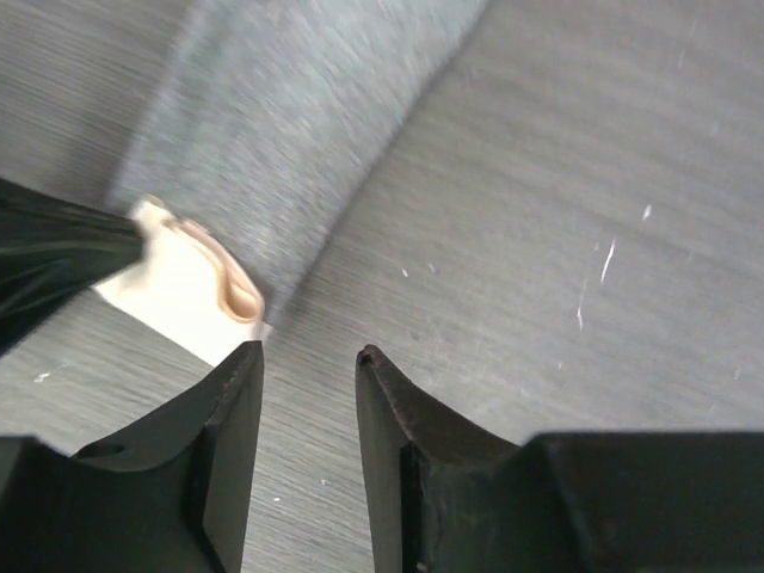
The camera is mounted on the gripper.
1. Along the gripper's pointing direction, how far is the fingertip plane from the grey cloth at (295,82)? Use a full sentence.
The fingertips would draw level with the grey cloth at (295,82) after a forward move of 126 mm.
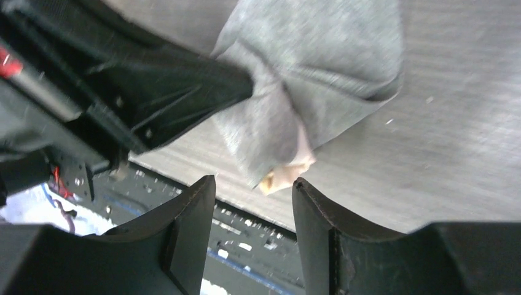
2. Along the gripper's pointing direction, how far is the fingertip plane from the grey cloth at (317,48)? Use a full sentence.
The fingertips would draw level with the grey cloth at (317,48) after a forward move of 70 mm.
